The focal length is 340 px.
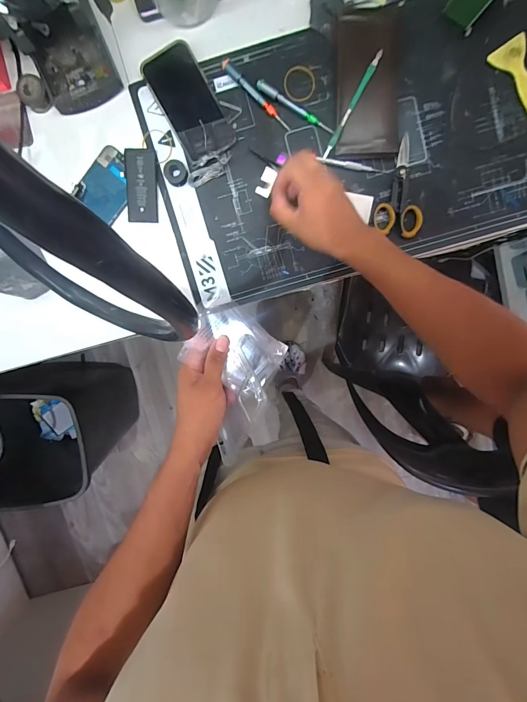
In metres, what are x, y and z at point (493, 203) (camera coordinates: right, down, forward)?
(0.337, -0.216, 0.497)

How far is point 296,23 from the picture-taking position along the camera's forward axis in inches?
18.10

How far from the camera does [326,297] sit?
1.28 m

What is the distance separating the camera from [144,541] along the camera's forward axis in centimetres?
35.5

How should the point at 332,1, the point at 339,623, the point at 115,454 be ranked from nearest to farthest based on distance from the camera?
the point at 339,623, the point at 332,1, the point at 115,454

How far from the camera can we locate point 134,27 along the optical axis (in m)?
0.46

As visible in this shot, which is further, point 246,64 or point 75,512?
point 75,512

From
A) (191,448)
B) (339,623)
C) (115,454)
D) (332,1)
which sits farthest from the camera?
(115,454)

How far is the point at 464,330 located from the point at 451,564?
22.9 cm

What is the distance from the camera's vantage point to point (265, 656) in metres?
0.18

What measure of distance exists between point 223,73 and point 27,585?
1.83m

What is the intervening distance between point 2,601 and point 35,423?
2.211 feet

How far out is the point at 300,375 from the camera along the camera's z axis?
1280 millimetres

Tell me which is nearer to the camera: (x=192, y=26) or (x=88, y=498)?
(x=192, y=26)

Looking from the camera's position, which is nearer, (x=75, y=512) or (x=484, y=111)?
(x=484, y=111)

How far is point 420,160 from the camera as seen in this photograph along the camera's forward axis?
0.49 m

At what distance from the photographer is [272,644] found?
0.19 meters

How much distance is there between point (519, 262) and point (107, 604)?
1166mm

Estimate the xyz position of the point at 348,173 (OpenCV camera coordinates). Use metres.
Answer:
(0.122, -0.255, 0.484)

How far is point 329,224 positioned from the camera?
16.09 inches

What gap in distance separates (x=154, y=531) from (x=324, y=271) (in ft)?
1.30

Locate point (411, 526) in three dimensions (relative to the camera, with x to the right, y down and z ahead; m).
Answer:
(0.102, 0.122, 0.234)

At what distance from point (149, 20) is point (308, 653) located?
2.268 ft
